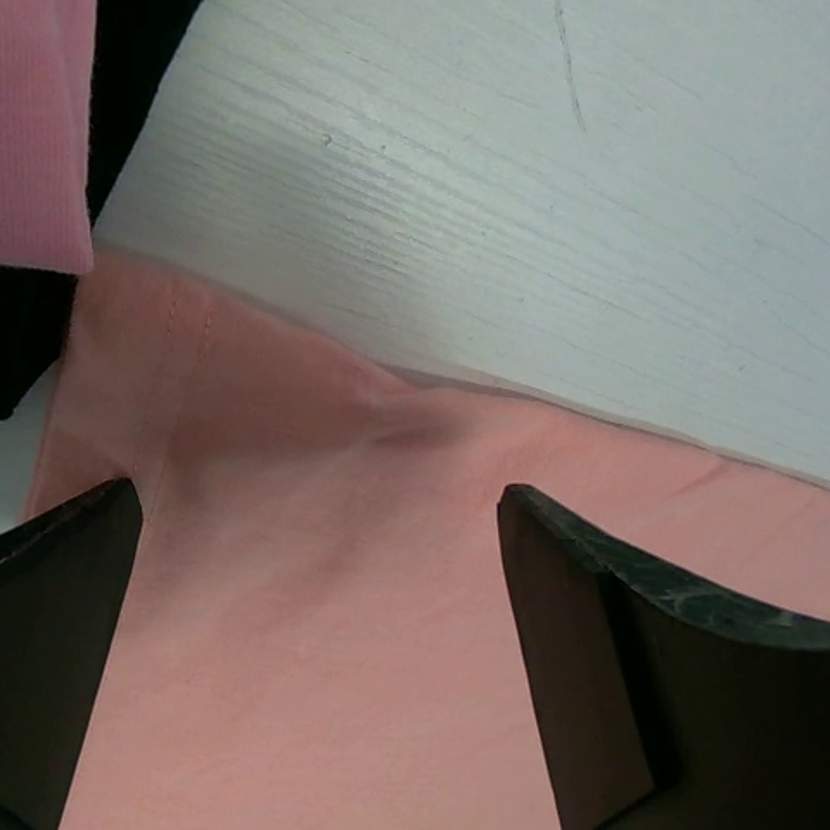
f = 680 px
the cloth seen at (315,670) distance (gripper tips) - 7cm.
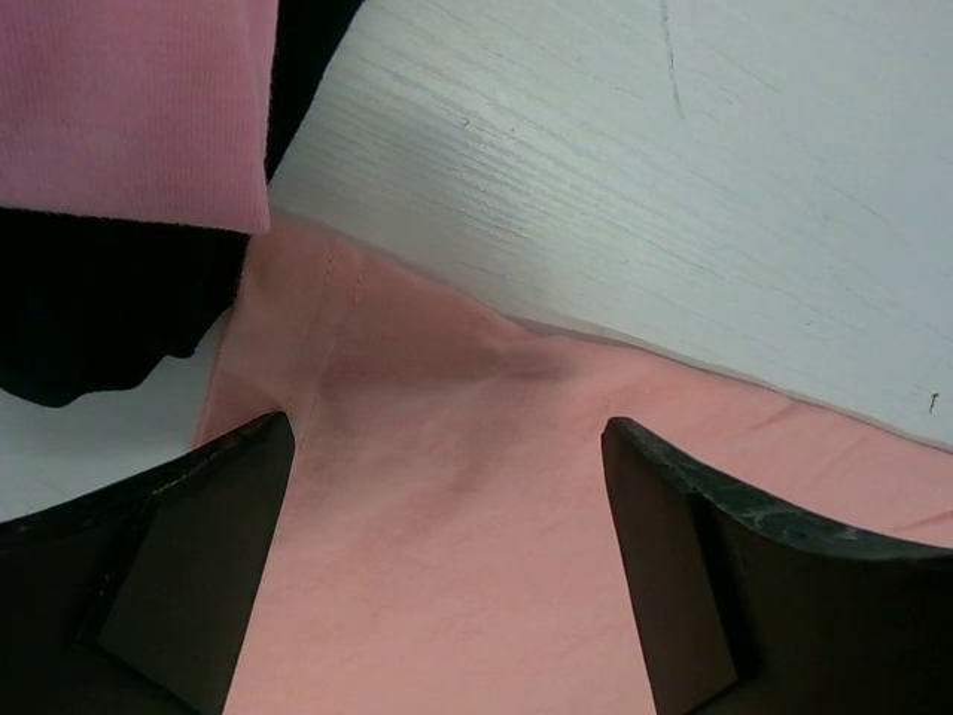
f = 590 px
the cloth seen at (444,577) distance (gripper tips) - 7cm.
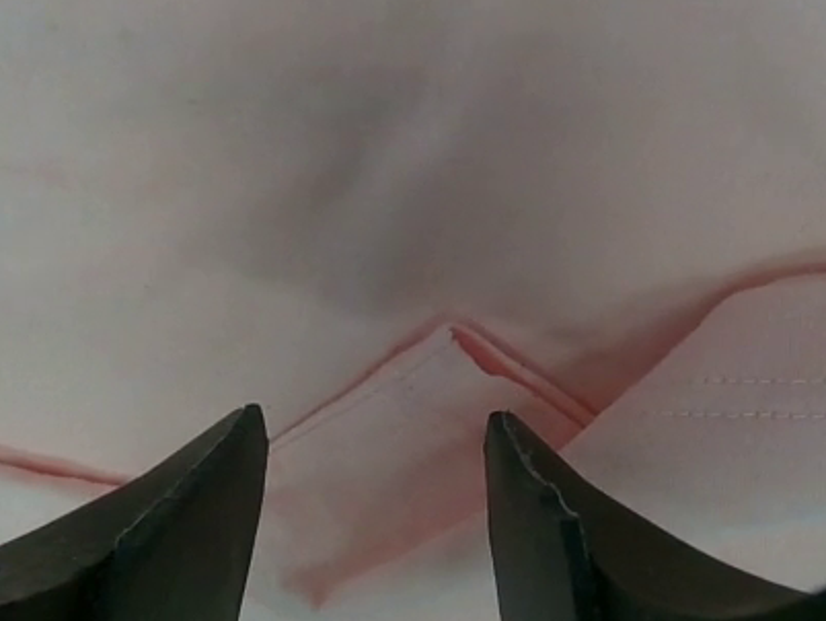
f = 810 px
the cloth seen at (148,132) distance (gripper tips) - 8cm.
